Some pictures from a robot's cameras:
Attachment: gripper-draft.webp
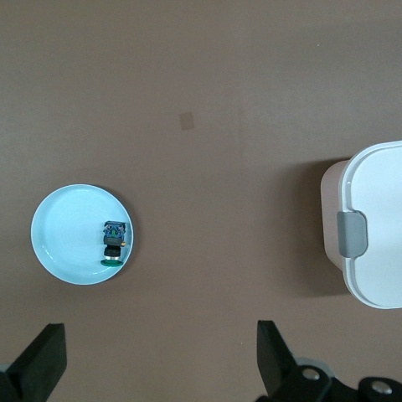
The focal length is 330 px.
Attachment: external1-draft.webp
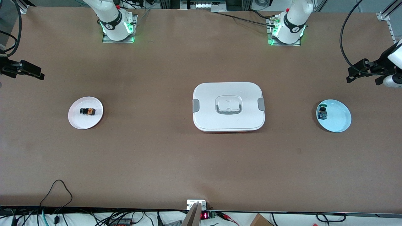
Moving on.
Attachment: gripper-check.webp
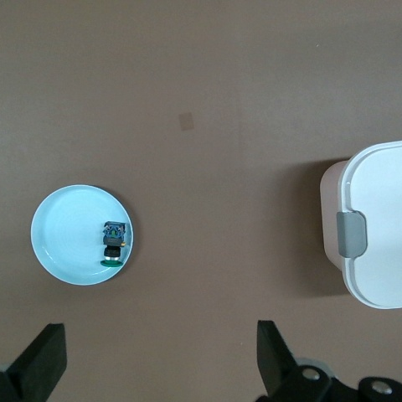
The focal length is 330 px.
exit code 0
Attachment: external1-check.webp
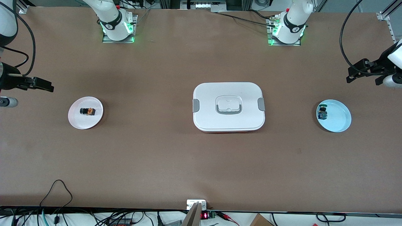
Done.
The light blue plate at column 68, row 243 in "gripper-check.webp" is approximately 7.3 in in width.
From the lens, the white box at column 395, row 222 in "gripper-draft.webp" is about 17.4 in away.
